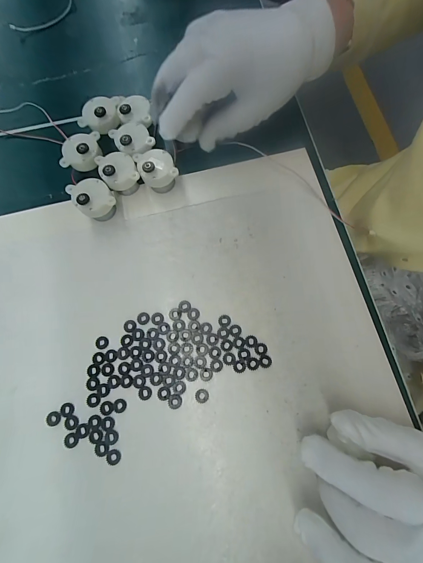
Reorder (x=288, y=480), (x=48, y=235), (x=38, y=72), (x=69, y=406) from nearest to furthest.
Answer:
(x=288, y=480)
(x=69, y=406)
(x=48, y=235)
(x=38, y=72)

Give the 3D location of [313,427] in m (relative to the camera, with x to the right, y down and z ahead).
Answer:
(0.079, 0.113, 0.198)

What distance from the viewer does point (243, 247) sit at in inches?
9.70

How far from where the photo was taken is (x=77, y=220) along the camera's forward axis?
26.9cm

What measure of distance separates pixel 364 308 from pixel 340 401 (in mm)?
79

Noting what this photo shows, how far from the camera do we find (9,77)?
326 millimetres

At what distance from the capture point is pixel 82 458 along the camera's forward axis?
0.207 m

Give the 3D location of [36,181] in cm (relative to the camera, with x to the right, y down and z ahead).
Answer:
(-17.3, -9.8, 28.6)

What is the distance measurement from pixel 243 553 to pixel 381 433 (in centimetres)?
12.9

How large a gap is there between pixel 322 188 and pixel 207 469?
0.266 meters

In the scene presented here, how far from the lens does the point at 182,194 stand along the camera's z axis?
0.269 metres

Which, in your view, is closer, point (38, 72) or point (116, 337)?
point (116, 337)

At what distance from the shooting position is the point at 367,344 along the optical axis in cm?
21.2

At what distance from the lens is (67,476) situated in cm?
20.5

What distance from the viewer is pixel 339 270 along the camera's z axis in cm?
22.8

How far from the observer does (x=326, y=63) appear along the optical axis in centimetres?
24.2

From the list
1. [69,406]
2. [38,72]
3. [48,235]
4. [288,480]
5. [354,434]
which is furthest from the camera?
[38,72]

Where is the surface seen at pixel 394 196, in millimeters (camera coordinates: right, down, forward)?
(159, -72, 226)

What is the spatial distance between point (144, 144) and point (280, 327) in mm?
206

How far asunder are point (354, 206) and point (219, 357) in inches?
9.43

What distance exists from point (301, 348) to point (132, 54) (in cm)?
37.3

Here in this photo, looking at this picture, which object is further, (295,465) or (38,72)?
(38,72)
